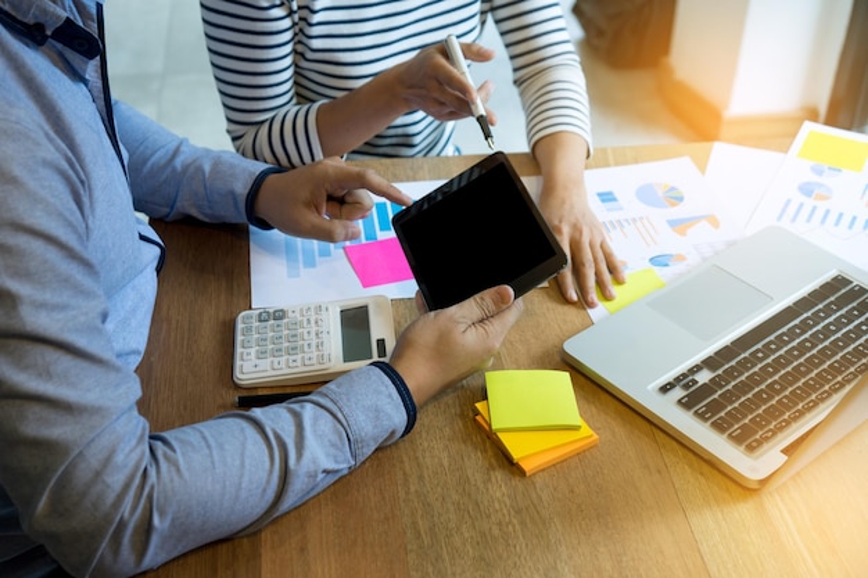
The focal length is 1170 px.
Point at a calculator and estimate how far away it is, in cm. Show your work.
Location: (311, 341)
Endpoints: (235, 356), (393, 325)
Span in pixels = sqrt((393 - 235)^2 + (356 - 325)^2) = 161 px
Actual span ≈ 15.5 cm
Distance from the camera = focal length * actual span / span in pixels = 1170 * 15.5 / 161 = 112.6 cm
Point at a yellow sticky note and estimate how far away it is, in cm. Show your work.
Location: (542, 449)
Endpoints: (476, 422), (596, 444)
Span in pixels = sqrt((596 - 476)^2 + (444 - 422)^2) = 122 px
Actual span ≈ 10.9 cm
Distance from the camera = focal length * actual span / span in pixels = 1170 * 10.9 / 122 = 104.5 cm
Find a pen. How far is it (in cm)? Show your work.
Location: (466, 74)
Endpoints: (449, 35), (492, 150)
Span in pixels = sqrt((492 - 449)^2 + (150 - 35)^2) = 123 px
Actual span ≈ 13.1 cm
Distance from the camera = focal length * actual span / span in pixels = 1170 * 13.1 / 123 = 124.6 cm
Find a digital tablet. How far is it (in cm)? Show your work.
Location: (477, 236)
Endpoints: (401, 246), (548, 226)
Span in pixels = sqrt((548 - 401)^2 + (246 - 226)^2) = 148 px
Actual span ≈ 14.3 cm
Distance from the camera = focal length * actual span / span in pixels = 1170 * 14.3 / 148 = 113.0 cm
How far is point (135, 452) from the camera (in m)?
0.95
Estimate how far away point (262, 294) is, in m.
1.20
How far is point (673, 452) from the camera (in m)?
1.05
